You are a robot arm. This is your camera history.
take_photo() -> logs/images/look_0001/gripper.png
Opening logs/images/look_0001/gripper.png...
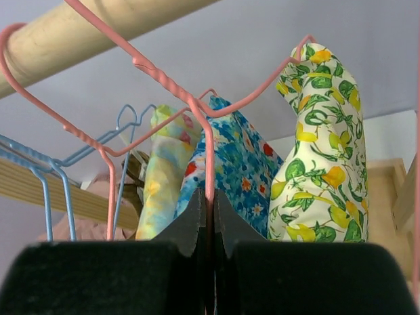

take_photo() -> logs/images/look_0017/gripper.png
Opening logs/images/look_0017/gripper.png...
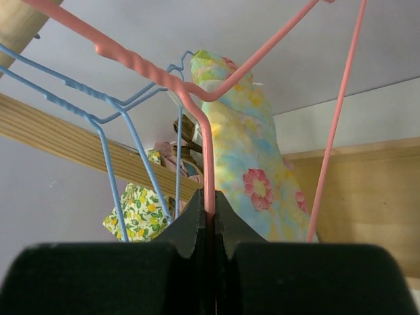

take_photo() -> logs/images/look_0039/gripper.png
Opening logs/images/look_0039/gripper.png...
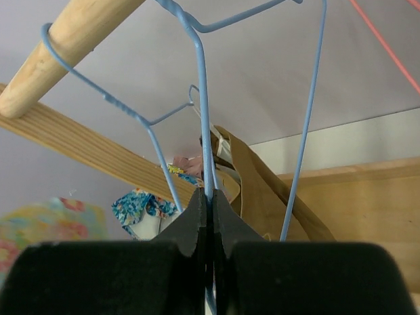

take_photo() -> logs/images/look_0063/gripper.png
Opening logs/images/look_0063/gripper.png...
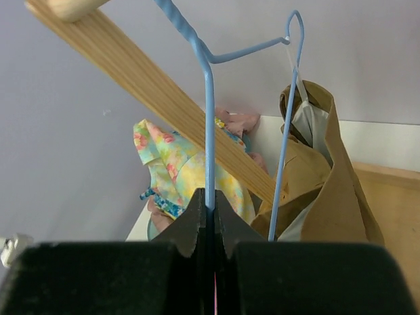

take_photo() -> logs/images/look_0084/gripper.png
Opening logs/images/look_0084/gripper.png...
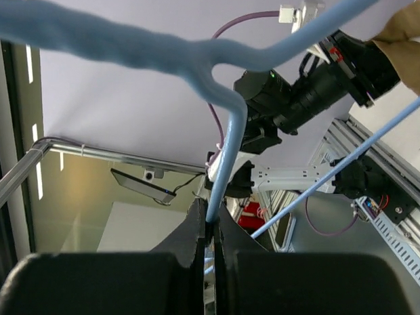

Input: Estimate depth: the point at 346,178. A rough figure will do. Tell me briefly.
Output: Somewhere near 24 inches.
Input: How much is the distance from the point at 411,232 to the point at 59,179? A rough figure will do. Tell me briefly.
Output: Looks like 125 inches.
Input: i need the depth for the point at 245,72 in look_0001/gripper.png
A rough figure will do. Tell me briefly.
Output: I'd estimate 22 inches.
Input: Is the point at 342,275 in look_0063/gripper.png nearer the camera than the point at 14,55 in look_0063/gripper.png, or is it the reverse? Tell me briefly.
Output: The point at 342,275 in look_0063/gripper.png is closer.
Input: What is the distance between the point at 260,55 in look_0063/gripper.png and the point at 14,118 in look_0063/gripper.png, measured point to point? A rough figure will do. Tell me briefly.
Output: approx 24 inches
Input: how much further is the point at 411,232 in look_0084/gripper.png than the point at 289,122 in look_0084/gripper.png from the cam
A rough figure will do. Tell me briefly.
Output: It's 6 inches farther away.
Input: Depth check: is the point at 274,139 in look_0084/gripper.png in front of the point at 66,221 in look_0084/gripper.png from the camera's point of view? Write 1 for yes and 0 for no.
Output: 1
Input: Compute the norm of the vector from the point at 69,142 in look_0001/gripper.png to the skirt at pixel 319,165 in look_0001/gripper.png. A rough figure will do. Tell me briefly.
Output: 32 inches or so.
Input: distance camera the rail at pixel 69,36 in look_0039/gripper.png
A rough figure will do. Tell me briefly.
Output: The camera is 7 inches from the rail at pixel 69,36 in look_0039/gripper.png.
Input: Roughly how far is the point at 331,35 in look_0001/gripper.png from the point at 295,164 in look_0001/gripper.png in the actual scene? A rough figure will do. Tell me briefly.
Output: roughly 15 inches
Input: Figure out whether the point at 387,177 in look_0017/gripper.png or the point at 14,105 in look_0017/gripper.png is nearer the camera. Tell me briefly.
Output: The closer one is the point at 14,105 in look_0017/gripper.png.
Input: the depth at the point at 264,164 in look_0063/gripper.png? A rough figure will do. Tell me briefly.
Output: Estimated at 26 inches.
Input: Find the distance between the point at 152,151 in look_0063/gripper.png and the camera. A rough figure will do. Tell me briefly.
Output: Its depth is about 25 inches.
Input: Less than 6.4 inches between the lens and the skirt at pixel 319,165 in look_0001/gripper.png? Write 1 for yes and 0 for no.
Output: 0
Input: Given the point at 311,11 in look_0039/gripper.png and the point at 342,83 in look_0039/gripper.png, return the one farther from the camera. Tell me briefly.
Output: Farther: the point at 342,83 in look_0039/gripper.png
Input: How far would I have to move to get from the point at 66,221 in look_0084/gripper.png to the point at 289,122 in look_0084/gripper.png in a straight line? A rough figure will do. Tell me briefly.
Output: approx 139 inches
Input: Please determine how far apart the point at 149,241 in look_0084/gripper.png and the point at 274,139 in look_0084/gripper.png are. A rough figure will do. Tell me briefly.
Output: Around 98 inches, point to point.
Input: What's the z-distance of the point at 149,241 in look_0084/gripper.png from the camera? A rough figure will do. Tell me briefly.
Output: It's about 104 inches away.
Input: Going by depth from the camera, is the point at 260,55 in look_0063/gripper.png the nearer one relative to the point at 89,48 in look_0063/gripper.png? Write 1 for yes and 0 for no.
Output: 0
